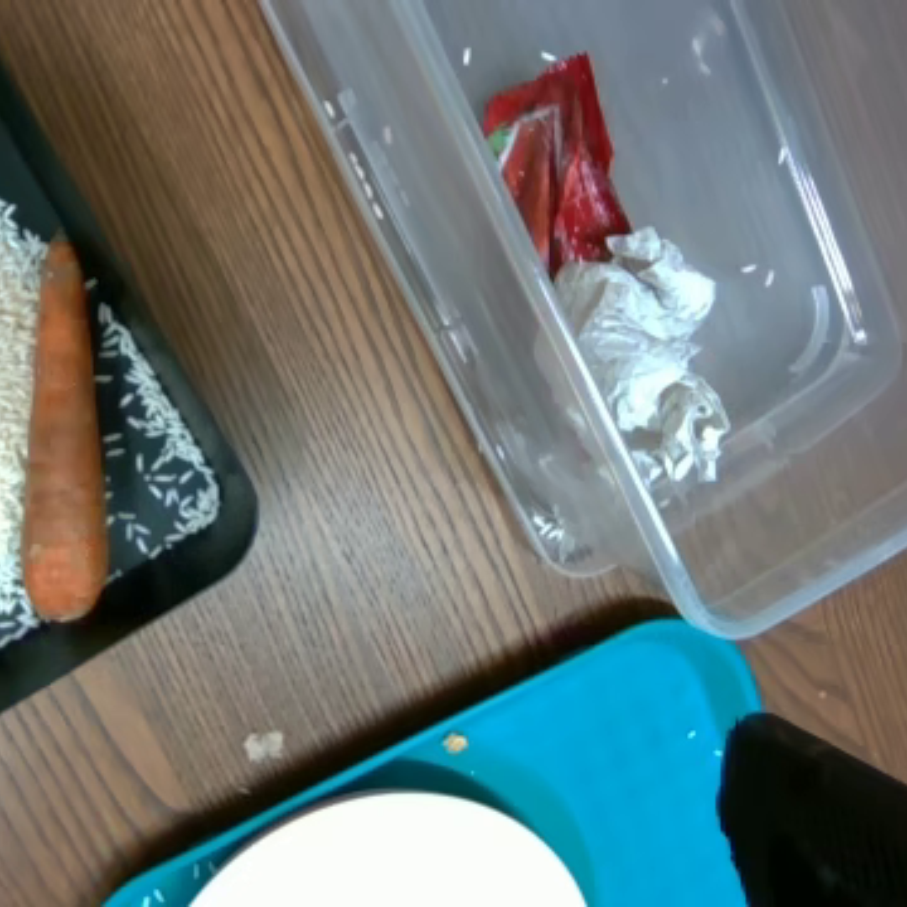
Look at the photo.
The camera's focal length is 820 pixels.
Q1. Could a parallel gripper set to 4.6 centimetres close around the carrot @ column 66, row 532?
A1. yes

Q2. Estimate how far from the lens the red wrapper @ column 542, row 114 is.
A2. 29.0 centimetres

Q3. Sanity check: how long is the carrot @ column 66, row 532 really?
A3. 12.4 centimetres

Q4. Can you tell how far the carrot @ column 66, row 532 is from the camera?
A4. 26.4 centimetres

